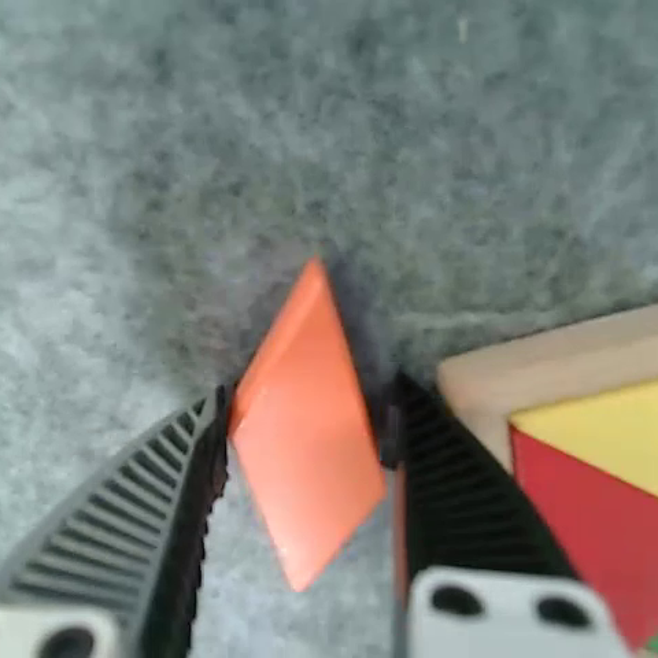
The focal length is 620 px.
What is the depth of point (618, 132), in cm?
9.2
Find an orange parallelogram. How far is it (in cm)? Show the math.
Position in the image: (306, 432)
Opposite edges: (233, 446), (366, 407)
Size in the image = √((366 − 233)² + (446 − 407)²) = 139 px
Actual size ≈ 2.4 cm
Distance = focal length × actual size / size in the image = 620 × 2.4 / 139 = 10.7 cm
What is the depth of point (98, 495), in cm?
9.1
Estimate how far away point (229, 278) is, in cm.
10.3
